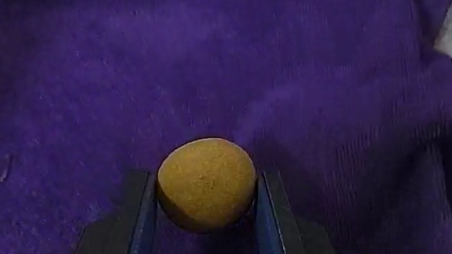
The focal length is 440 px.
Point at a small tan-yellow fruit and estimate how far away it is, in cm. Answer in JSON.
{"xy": [206, 185], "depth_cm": 11.0}
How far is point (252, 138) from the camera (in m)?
0.144
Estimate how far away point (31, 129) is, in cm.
16.4
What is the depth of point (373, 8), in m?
0.148
